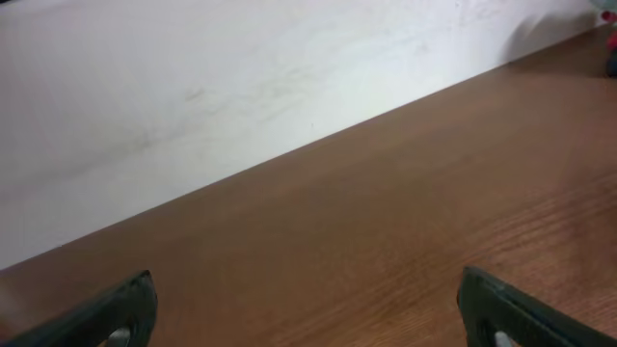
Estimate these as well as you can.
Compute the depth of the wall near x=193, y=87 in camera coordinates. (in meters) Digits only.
0.545

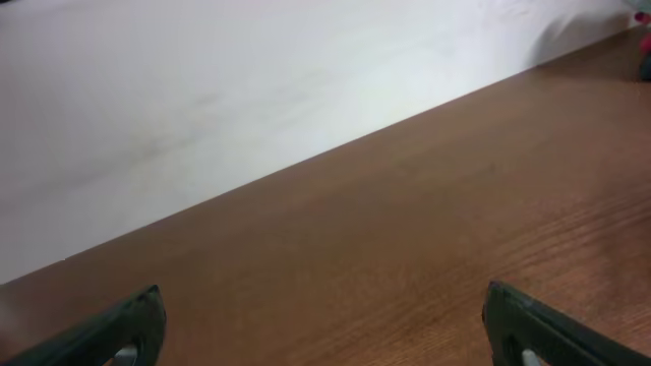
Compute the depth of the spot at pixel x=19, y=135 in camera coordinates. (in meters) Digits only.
0.506

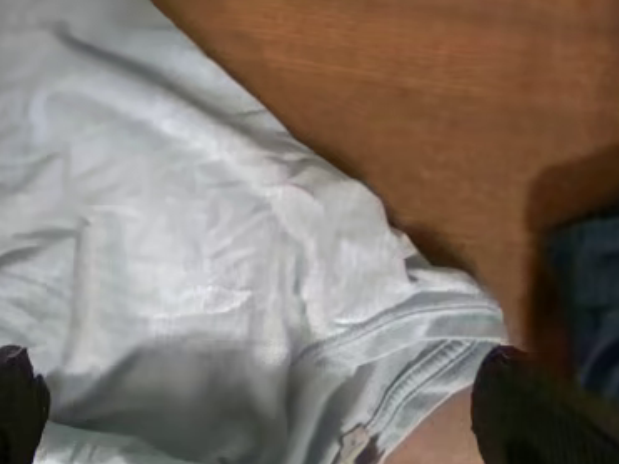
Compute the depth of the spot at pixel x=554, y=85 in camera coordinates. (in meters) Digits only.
0.283

